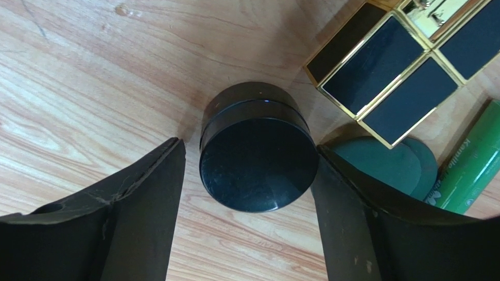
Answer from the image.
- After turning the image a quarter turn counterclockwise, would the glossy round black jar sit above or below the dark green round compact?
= below
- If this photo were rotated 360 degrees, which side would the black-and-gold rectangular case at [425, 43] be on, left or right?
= right
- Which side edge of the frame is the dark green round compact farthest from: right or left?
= left
